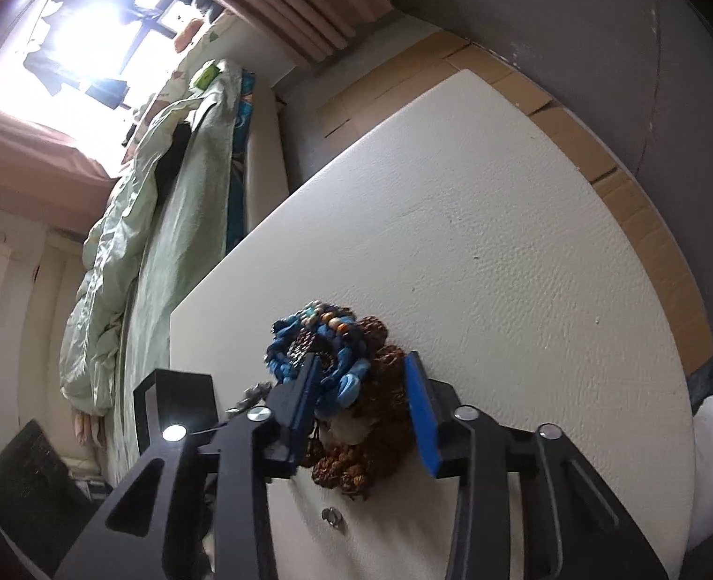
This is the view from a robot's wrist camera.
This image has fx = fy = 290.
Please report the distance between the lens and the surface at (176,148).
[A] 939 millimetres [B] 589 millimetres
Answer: [B]
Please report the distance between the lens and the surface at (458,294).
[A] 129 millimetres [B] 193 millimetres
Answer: [A]
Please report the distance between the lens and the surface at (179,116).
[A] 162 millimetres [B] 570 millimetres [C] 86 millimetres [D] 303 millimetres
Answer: [B]
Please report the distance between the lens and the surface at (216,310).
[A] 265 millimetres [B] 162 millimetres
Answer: [A]
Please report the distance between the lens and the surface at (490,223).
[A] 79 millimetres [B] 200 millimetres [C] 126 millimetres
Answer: [C]
